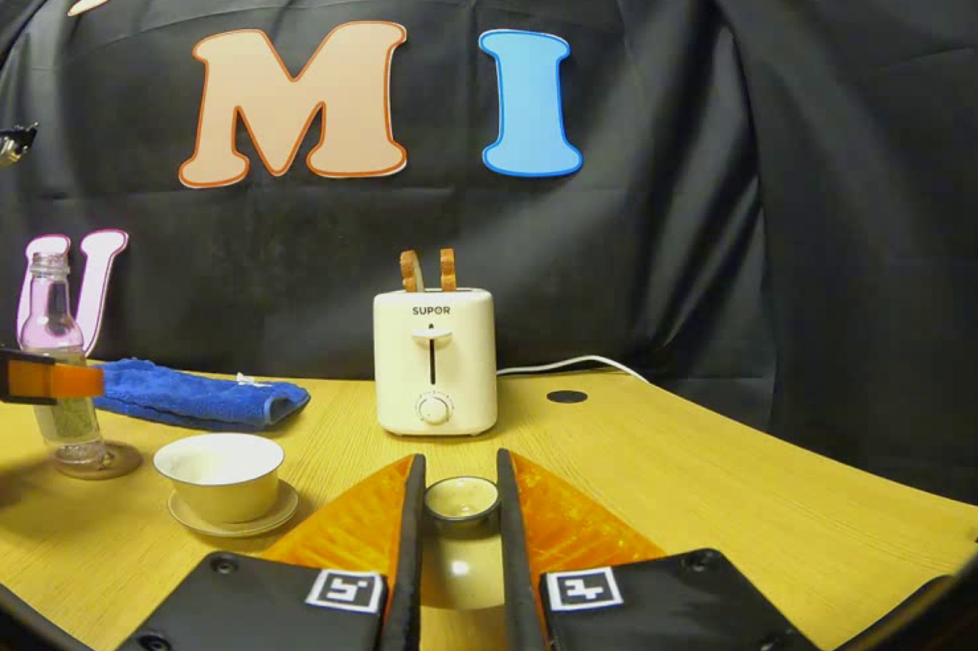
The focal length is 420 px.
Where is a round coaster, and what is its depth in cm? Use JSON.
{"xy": [245, 528], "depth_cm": 21.2}
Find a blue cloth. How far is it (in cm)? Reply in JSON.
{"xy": [156, 393], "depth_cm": 41.8}
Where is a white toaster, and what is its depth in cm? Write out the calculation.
Location: (433, 327)
Edges: (374, 360), (493, 357)
Size in the image = sqrt((493 - 374)^2 + (360 - 357)^2) = 119 px
Physical size: about 13.2 cm
Distance from the camera = focal length * physical size / size in the image = 420 * 13.2 / 119 = 46.6 cm
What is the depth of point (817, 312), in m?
0.566
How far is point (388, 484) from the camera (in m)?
0.121
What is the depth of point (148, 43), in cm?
58.3
